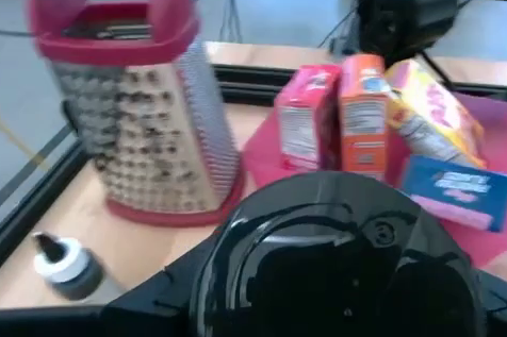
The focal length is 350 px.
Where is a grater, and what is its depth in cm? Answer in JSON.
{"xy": [128, 59], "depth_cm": 24.2}
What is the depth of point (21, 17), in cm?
294.0
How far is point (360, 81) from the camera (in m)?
0.30
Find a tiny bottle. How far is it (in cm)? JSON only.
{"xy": [71, 269], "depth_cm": 23.3}
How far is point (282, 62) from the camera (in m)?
0.58
